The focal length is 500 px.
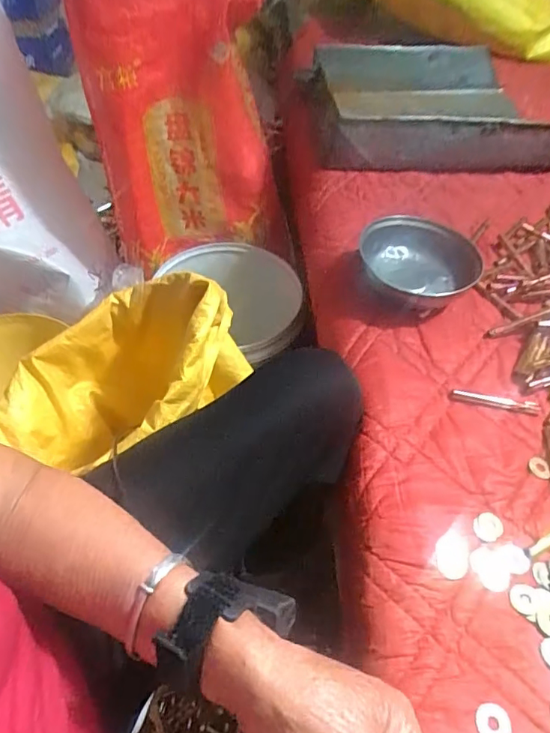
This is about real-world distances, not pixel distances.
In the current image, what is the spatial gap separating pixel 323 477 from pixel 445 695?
18.8 cm

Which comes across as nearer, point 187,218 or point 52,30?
point 187,218

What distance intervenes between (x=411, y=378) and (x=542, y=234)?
1.107 feet

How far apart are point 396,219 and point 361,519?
0.385 meters

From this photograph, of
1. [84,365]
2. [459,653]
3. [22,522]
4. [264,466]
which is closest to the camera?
[22,522]

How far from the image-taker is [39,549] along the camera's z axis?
0.295 m

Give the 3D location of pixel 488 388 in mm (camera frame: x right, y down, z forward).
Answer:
(226, 23, 528)

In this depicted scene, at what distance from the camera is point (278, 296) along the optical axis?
0.983 metres

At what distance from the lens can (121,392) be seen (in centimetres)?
74.2

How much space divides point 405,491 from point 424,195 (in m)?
0.499

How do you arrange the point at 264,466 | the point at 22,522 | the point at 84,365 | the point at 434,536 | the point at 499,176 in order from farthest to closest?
the point at 499,176, the point at 84,365, the point at 264,466, the point at 434,536, the point at 22,522

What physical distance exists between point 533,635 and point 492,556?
0.061 meters

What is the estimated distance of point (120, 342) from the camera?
28.00 inches

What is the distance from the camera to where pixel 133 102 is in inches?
30.56

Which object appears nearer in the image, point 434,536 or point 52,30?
point 434,536

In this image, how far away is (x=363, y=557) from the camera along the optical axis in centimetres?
41.5

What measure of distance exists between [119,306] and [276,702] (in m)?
0.542

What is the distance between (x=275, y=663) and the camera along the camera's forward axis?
0.258 m

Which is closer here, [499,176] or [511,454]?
[511,454]

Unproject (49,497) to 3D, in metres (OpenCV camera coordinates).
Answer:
(-0.143, 0.083, 0.317)

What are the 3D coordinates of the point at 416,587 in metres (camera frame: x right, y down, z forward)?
(0.112, 0.174, 0.392)

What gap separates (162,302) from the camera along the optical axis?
0.654m

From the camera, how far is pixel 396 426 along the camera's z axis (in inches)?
19.03
